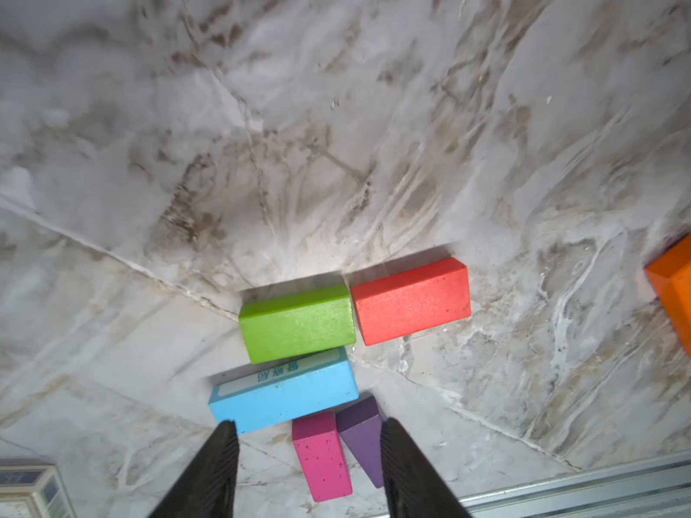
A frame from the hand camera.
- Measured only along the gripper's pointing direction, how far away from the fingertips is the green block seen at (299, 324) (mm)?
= 63
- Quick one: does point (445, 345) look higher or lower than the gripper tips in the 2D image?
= higher
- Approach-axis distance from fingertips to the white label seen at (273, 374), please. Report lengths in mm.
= 66
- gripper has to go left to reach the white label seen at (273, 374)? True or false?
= true
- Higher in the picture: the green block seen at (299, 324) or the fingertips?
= the green block seen at (299, 324)
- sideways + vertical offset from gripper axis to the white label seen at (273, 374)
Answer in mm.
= 22 to the left and 43 down
